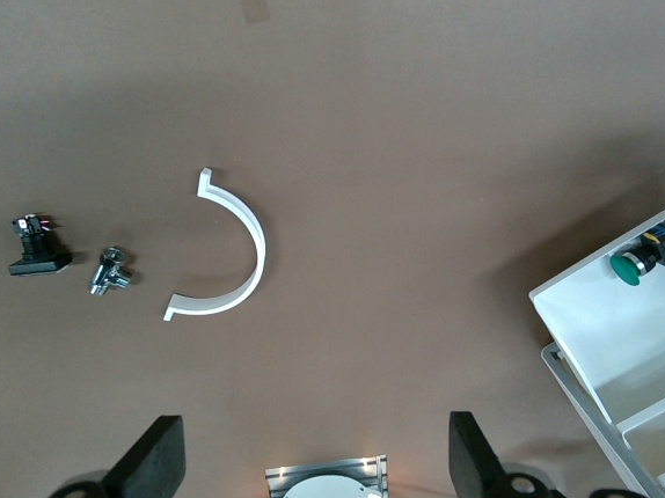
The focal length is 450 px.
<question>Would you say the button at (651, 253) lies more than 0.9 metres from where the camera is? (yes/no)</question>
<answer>no</answer>
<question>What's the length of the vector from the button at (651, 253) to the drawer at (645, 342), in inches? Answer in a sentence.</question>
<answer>A straight line from the button at (651, 253) to the drawer at (645, 342) would be 5.2 inches long.</answer>
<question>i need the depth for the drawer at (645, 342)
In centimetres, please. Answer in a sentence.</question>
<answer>The drawer at (645, 342) lies at roughly 53.3 centimetres from the camera.</answer>
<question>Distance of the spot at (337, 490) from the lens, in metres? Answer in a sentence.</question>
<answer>The spot at (337, 490) sits 0.698 metres from the camera.</answer>
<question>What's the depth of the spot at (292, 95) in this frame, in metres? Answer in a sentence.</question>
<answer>The z-distance from the camera to the spot at (292, 95) is 0.451 metres.</answer>
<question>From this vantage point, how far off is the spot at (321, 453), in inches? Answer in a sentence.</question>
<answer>From where the picture was taken, the spot at (321, 453) is about 26.9 inches away.</answer>
